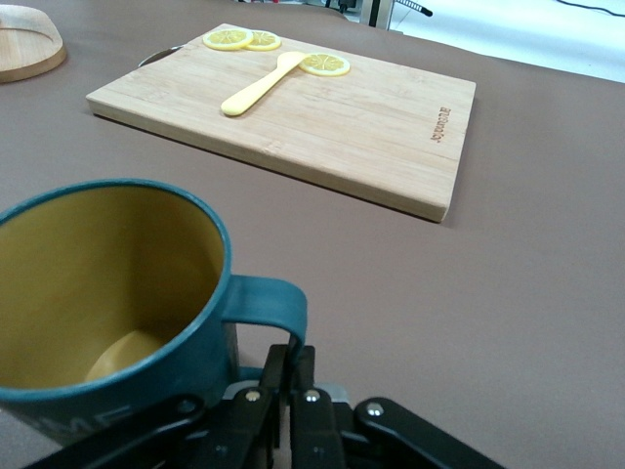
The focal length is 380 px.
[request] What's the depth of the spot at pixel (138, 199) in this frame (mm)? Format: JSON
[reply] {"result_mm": 140}
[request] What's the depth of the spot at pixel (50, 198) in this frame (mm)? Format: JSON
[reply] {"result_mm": 128}
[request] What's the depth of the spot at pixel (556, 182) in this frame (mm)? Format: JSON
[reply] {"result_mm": 334}
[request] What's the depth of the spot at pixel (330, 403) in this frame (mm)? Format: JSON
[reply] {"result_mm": 116}
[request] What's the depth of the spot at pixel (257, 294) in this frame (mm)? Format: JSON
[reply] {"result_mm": 126}
